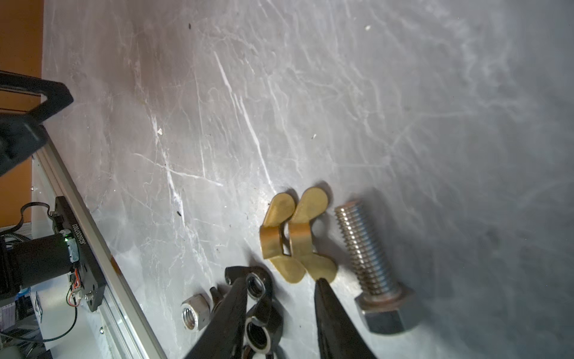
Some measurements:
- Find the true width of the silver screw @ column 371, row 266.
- approx. 1.5 cm
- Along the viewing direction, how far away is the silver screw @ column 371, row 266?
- approx. 8.7 cm
